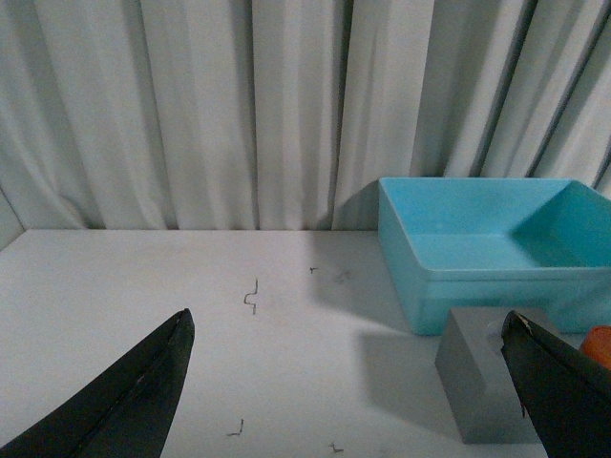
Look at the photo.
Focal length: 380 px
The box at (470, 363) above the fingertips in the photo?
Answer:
No.
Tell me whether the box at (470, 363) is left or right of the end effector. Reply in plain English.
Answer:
The lateral correction needed for the box at (470, 363) is to the right.
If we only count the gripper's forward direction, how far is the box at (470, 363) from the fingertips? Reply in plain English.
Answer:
Projected onto the approach axis, the distance from the fingertips to the box at (470, 363) comes to 14.6 centimetres.
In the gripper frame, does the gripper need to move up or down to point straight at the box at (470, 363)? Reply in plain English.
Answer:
To aim directly at the box at (470, 363), the end effector must shift, in its own frame, down.
